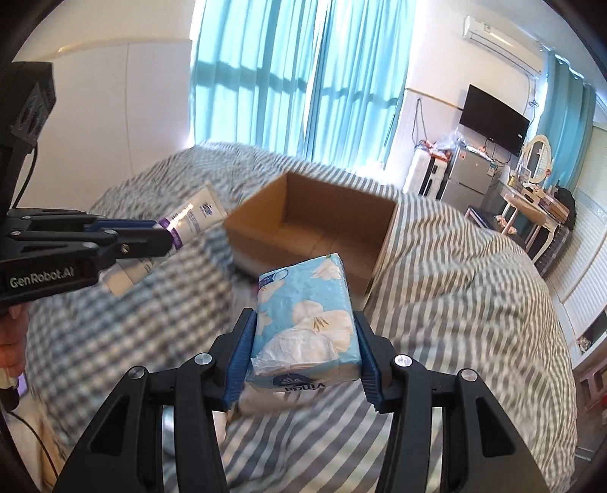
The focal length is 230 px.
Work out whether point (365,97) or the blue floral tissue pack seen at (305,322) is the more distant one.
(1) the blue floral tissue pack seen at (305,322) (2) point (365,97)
2
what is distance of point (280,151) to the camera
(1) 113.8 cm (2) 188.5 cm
2
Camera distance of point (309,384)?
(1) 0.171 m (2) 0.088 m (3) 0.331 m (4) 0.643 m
2
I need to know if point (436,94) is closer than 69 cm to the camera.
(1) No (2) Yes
1
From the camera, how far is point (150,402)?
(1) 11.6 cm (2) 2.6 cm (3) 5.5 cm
3
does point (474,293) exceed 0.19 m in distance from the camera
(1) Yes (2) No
1
